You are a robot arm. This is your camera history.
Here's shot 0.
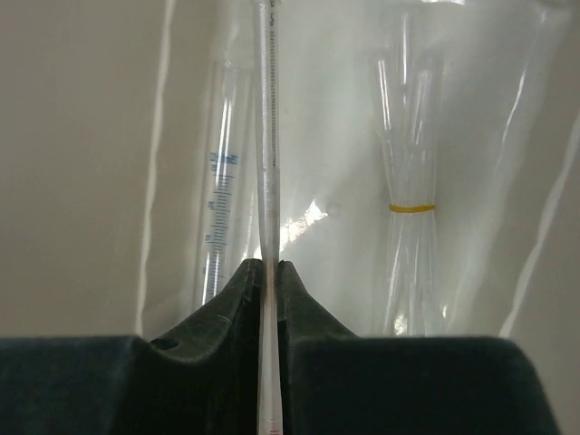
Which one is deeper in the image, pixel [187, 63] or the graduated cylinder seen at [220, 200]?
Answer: The graduated cylinder seen at [220, 200]
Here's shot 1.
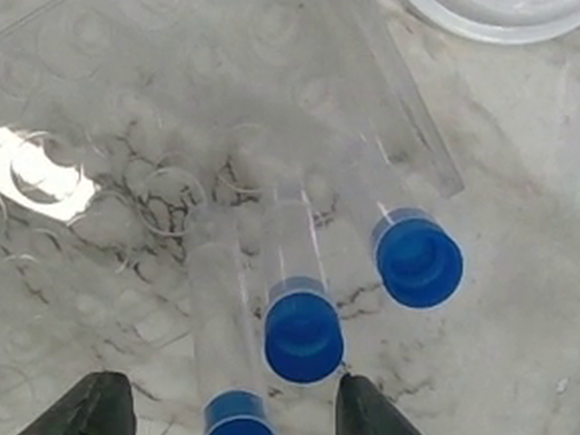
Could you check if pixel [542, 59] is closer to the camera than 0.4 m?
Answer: Yes
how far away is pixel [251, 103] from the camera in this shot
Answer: About 0.214 m
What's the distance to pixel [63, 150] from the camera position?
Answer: About 0.214 m
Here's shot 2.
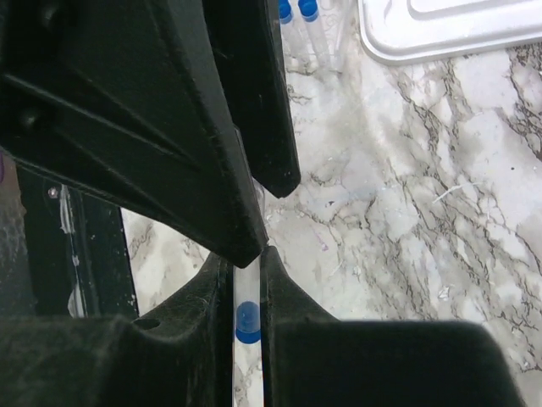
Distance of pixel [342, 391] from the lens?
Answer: About 0.030 m
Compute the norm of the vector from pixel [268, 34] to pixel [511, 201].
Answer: About 0.257 m
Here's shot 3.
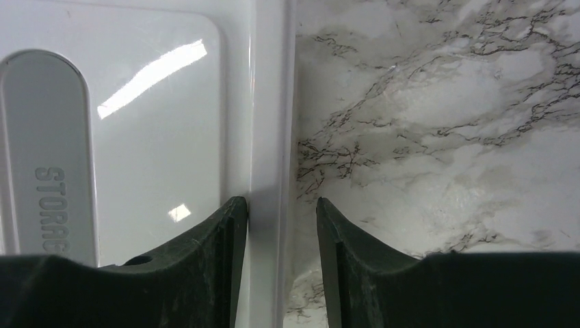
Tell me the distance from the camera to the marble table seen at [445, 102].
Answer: About 0.251 m
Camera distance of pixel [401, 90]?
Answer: About 0.259 m
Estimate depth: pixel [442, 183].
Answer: About 0.260 m
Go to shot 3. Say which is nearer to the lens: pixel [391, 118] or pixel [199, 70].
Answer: Pixel [199, 70]
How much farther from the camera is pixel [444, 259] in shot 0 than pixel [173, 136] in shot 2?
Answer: 0.118 m
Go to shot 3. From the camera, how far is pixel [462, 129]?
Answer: About 0.250 m
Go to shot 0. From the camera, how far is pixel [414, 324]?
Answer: About 0.224 m
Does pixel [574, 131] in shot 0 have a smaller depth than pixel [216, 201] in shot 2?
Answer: No
